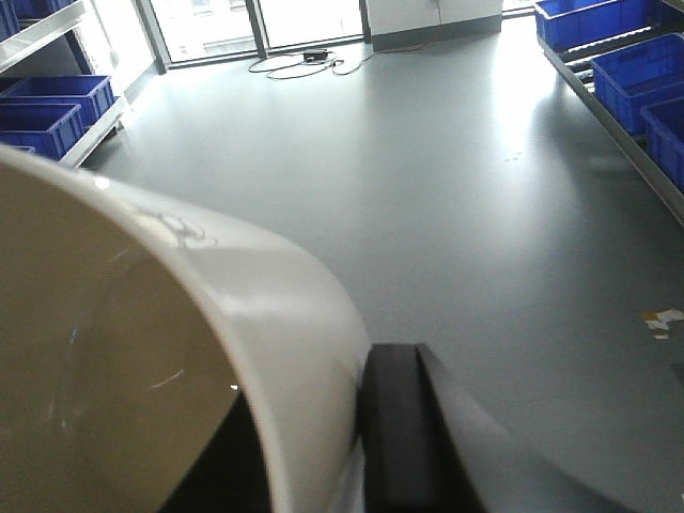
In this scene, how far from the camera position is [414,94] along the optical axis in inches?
117.86

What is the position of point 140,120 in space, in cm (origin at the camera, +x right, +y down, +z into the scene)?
(-130.1, -76.9, 348.0)

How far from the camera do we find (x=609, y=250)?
1.654 metres

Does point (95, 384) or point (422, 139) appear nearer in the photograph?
point (95, 384)

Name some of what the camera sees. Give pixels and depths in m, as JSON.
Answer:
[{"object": "white bin", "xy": [160, 322], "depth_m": 0.175}]

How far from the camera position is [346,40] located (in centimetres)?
404.4

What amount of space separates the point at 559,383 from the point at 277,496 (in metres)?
1.385

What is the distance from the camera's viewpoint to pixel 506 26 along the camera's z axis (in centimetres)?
367.7

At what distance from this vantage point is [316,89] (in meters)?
3.354

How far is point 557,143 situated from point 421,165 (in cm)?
58.0

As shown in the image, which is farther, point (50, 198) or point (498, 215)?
point (498, 215)

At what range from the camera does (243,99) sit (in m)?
3.444

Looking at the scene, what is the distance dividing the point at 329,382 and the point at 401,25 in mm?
3899

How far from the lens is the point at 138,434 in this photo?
192mm

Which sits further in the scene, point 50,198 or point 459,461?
point 50,198

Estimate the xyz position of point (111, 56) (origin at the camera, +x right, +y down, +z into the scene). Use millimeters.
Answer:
(-1522, -1217, 3561)

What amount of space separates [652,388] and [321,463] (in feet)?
4.598

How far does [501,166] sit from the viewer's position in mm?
2187
